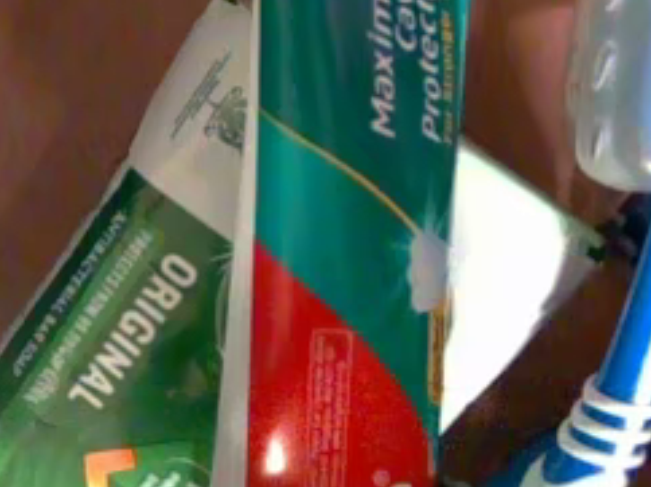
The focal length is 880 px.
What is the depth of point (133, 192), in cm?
10.9
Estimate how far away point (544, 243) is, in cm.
10.2
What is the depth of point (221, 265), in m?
0.106
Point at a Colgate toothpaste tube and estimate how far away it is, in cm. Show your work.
Location: (334, 326)
Edge pixels: (236, 221), (448, 236)
Apparent size = √((448 - 236)² + (236 - 221)²) = 213 px
True size ≈ 2.2 cm
Depth = focal length · true size / apparent size = 880 · 2.2 / 213 = 9.1 cm
